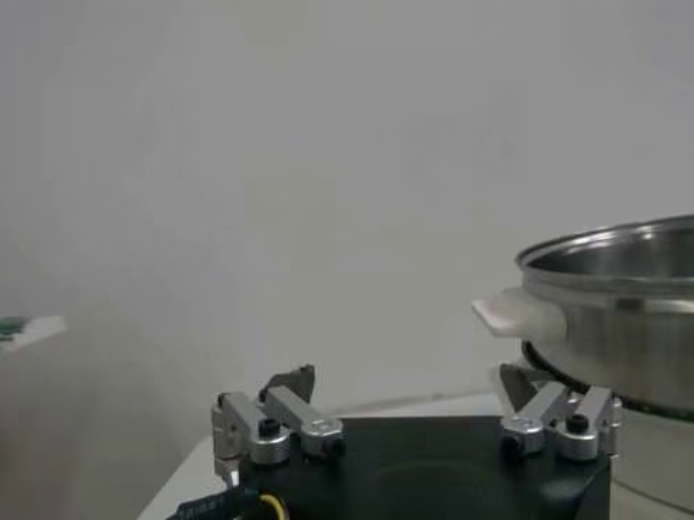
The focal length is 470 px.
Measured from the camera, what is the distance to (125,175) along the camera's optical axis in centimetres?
65.1

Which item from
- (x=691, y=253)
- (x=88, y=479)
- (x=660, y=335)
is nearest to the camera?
(x=660, y=335)

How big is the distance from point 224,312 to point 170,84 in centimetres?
31.2

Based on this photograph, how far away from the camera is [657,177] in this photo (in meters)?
0.587

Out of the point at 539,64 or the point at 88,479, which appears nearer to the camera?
the point at 539,64

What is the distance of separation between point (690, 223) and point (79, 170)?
73.0 cm

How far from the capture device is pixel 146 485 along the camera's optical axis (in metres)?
0.713

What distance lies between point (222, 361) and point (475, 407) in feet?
1.173

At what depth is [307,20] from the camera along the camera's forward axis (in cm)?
60.2

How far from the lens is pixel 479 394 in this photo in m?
0.633

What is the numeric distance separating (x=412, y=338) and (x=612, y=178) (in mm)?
343

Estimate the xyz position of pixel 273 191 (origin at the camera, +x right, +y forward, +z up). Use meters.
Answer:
(-0.097, 0.636, 0.091)

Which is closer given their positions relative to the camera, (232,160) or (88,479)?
(232,160)

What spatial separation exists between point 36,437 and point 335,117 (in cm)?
64.2

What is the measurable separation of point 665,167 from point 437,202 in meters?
0.303

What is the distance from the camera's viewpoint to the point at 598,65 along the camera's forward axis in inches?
22.73

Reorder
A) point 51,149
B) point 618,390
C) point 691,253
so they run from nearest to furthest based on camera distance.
1. point 618,390
2. point 691,253
3. point 51,149

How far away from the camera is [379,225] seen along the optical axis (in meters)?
0.629

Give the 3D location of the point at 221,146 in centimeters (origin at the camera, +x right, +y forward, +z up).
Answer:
(-16.6, 63.4, 15.0)

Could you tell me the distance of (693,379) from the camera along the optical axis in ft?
0.705

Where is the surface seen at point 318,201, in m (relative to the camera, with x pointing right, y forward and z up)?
(-0.037, 0.632, 0.078)

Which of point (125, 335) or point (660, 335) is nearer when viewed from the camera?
point (660, 335)

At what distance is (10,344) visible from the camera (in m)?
0.478
